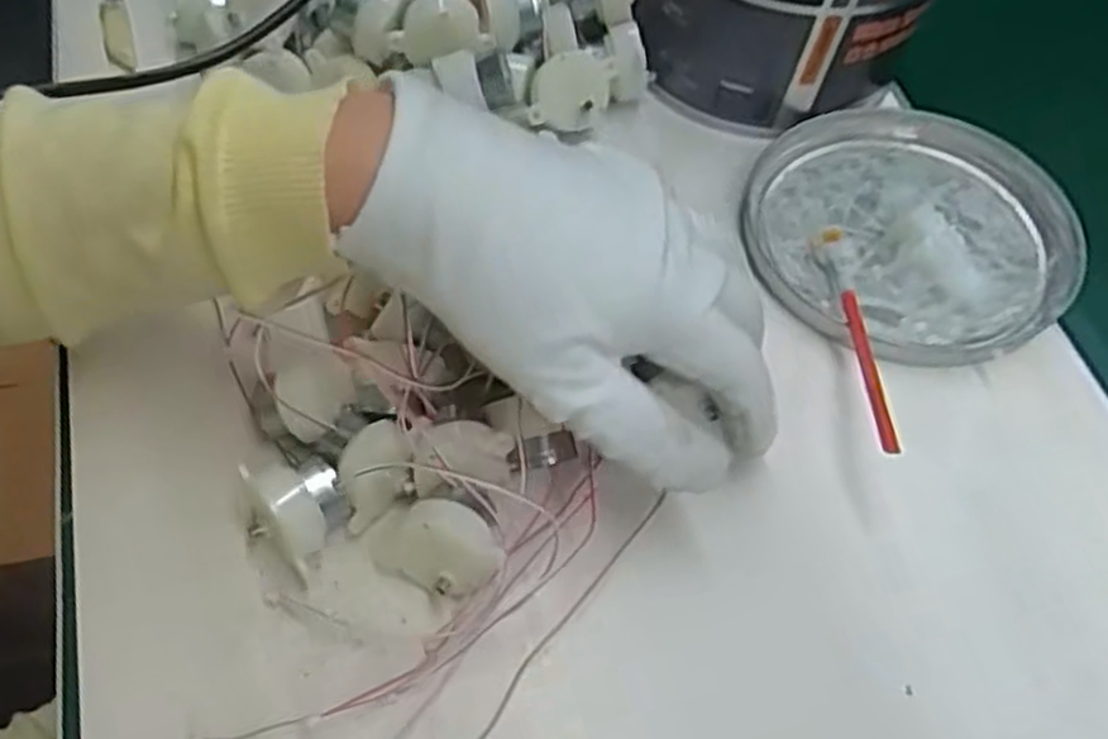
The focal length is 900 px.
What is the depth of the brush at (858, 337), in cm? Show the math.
Edges: (823, 228), (885, 455)
Real span across the view ≈ 9.1 cm
Span in pixels = √((885 − 823)² + (455 − 228)²) = 235 px
Depth = focal length × real span / span in pixels = 900 × 9.1 / 235 = 34.9 cm
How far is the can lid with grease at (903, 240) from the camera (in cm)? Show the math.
Edges: (741, 240), (1087, 240)
Real span across the view ≈ 14.5 cm
Span in pixels = 1087 − 741 = 346 px
Depth = focal length × real span / span in pixels = 900 × 14.5 / 346 = 37.7 cm
